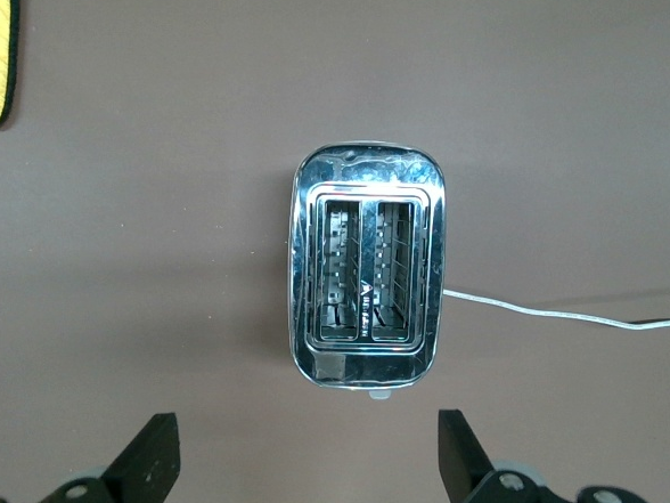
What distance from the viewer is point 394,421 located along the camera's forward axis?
0.64 metres

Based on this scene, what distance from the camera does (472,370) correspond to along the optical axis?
0.64 metres

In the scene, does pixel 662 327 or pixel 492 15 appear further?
pixel 662 327

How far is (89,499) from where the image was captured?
0.10m

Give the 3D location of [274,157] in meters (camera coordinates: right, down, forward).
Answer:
(-0.083, -0.127, 0.601)

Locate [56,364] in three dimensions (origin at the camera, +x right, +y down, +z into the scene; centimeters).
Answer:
(-39.5, 16.0, 62.0)

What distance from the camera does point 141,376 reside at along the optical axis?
625 millimetres

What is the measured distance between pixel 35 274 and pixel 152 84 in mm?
306

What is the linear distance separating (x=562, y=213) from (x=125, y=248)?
2.007 ft

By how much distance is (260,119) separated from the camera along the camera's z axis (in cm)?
59.5

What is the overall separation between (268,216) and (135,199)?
0.598 ft

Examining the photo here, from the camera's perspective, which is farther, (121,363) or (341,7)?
(121,363)

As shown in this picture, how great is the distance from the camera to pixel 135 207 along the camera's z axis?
60.1cm

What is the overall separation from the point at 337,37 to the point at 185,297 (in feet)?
1.34

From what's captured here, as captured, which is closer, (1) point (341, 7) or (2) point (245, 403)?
(1) point (341, 7)

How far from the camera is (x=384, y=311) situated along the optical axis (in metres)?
0.52

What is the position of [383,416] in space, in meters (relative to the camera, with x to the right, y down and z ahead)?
(0.071, 0.243, 0.642)

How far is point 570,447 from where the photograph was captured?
65.5 cm

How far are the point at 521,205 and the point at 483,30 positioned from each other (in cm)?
24.3

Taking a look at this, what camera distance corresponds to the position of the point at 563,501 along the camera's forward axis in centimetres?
10.3

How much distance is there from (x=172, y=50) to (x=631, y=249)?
0.69 meters
